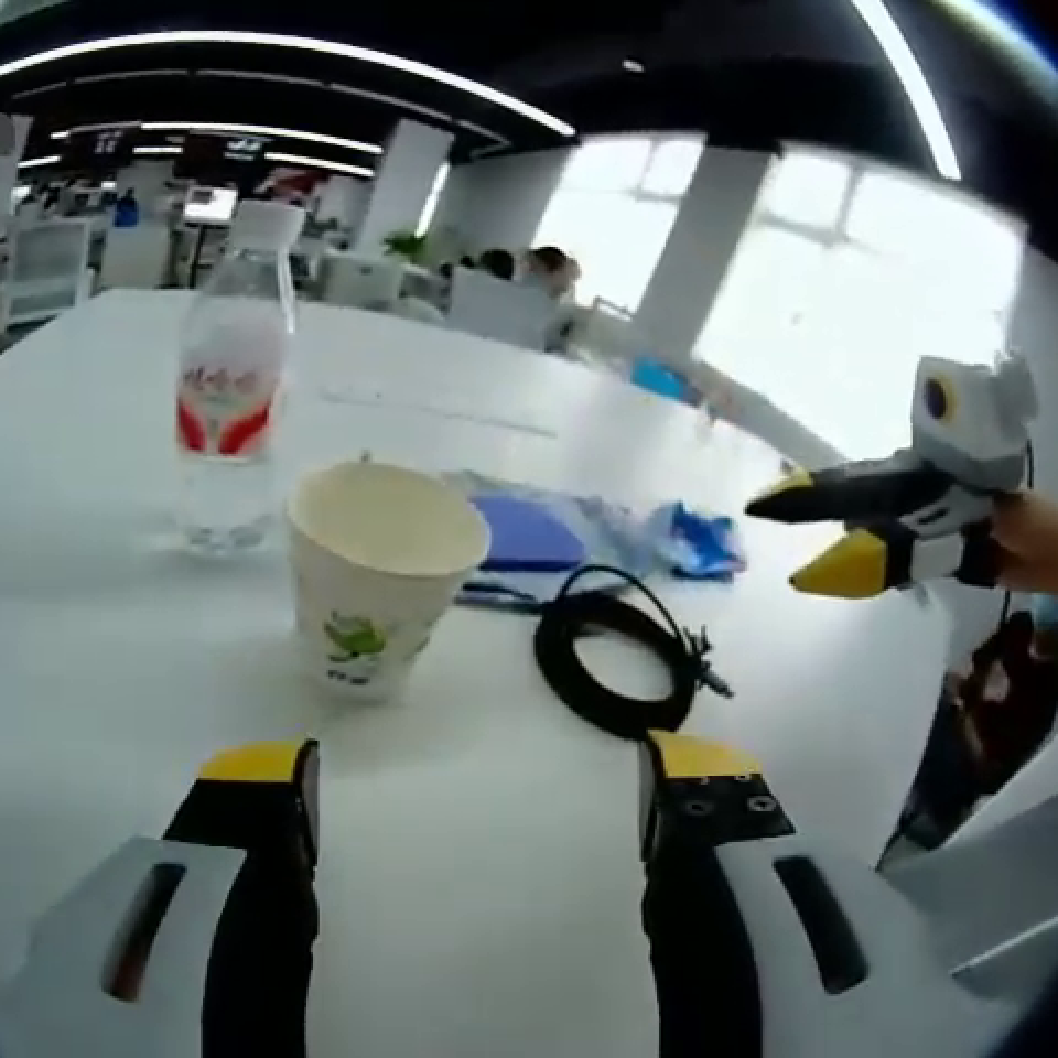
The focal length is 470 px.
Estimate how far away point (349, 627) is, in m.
0.16
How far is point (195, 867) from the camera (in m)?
0.05
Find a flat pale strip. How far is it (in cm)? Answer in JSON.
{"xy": [439, 411], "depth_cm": 51.1}
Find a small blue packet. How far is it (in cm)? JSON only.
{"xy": [688, 534], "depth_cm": 42.3}
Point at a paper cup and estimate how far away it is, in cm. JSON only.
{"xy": [375, 571], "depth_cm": 13.7}
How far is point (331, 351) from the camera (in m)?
0.59
